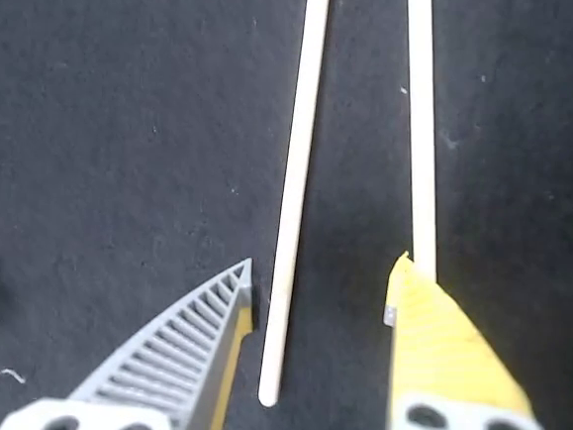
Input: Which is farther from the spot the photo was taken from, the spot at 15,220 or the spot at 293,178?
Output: the spot at 15,220
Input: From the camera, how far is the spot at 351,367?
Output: 129 mm
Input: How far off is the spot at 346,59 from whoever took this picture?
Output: 120 mm
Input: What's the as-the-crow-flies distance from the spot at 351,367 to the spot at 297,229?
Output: 42 mm
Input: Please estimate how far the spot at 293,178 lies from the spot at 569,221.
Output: 70 mm
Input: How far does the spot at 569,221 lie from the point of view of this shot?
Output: 113 mm
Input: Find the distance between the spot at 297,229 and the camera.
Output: 128 mm
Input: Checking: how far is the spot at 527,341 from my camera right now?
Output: 119 mm
